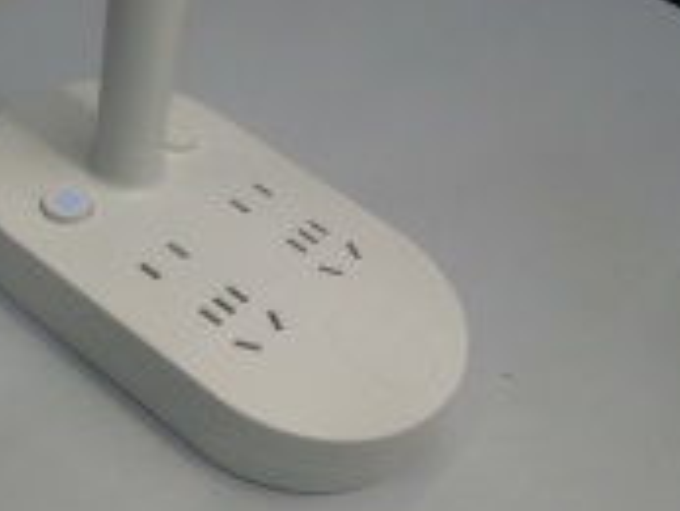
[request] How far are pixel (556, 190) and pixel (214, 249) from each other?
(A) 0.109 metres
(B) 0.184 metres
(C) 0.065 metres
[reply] B
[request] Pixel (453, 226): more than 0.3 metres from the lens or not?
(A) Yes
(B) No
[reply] A
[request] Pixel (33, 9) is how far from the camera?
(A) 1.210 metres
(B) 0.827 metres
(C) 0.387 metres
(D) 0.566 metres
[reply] C
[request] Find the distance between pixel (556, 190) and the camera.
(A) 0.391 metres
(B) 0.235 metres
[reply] A
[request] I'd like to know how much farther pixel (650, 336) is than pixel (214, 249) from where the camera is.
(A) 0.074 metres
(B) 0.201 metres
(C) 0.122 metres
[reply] A
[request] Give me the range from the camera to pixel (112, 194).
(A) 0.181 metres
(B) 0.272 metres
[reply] B
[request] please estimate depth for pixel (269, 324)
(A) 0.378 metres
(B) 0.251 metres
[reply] B
